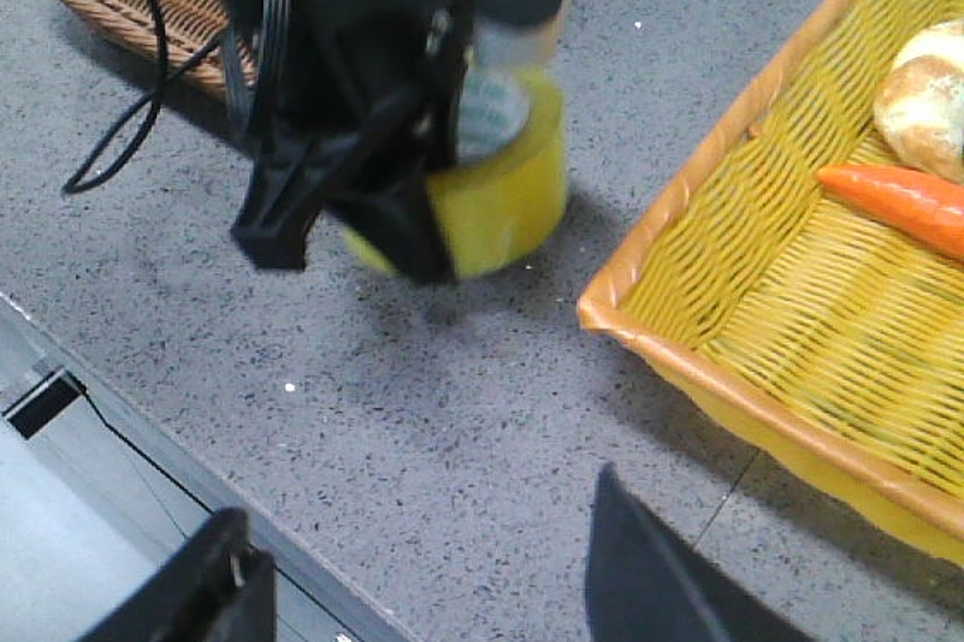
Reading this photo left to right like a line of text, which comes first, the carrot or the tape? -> the tape
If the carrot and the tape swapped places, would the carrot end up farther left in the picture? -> yes
